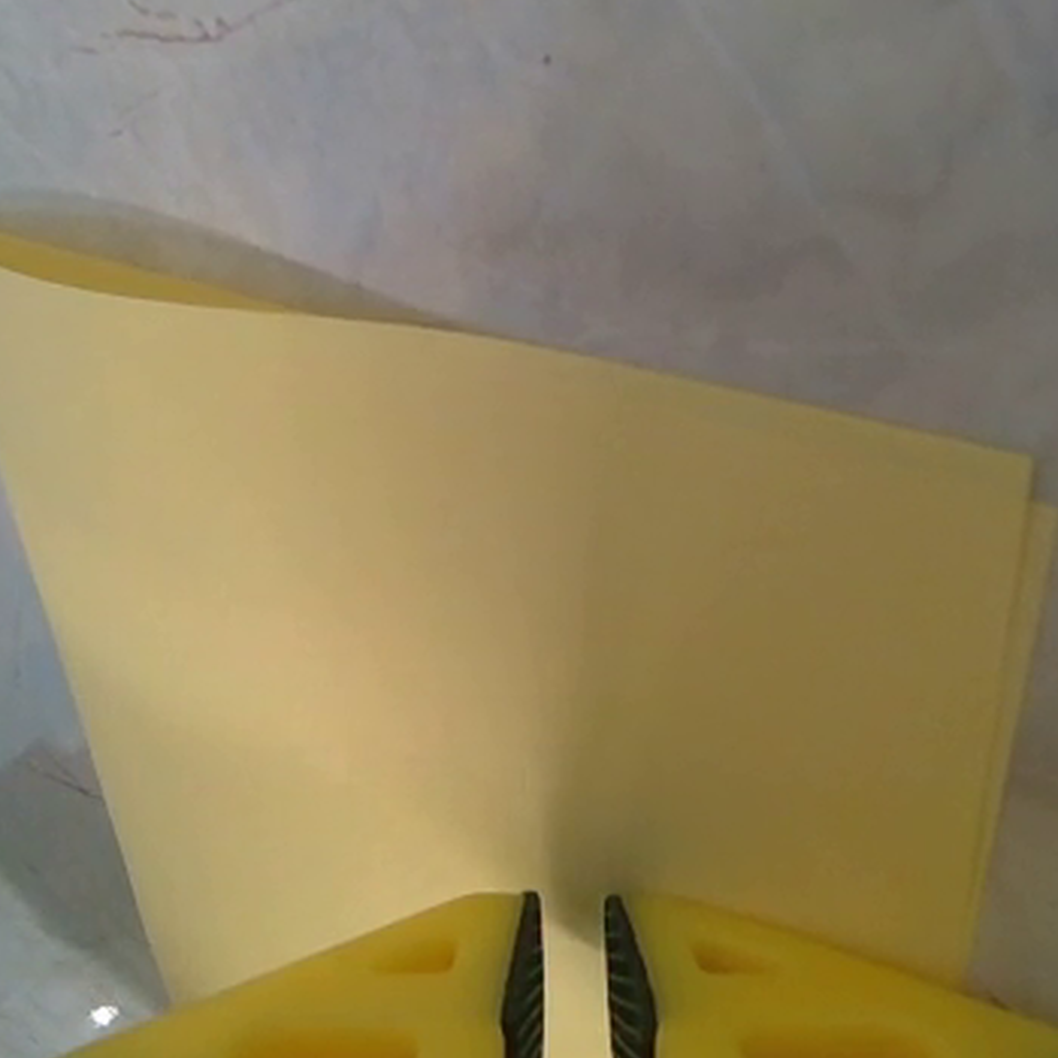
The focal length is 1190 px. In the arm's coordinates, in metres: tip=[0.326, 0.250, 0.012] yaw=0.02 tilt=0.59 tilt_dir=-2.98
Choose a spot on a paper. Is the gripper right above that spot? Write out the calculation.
Paper: pixel (512, 593)
Going straight down, the gripper lands at: (596, 932)
Gap right in the image ≈ -0.006 m
Gap up in the image ≈ 0.031 m
Image right, in the arm's axes = (cos(yaw), sin(yaw)) = (cos(0.02), sin(0.02)) = (1.000, 0.020)
Image up, in the arm's axes = (-sin(yaw), cos(yaw)) = (-0.020, 1.000)
Move = gap right × image right + gap up × image up = -0.006 × (1.000, 0.020) + 0.031 × (-0.020, 1.000) = (-0.007, 0.031) m
New position = tip + move = (0.326, 0.250) + (-0.007, 0.031) = (0.319, 0.281) m
Distance to move = √((-0.007)² + 0.031²) = 0.032 m
Lined up (within 0.02 m)? 0.032 ≥ 0.02, so no
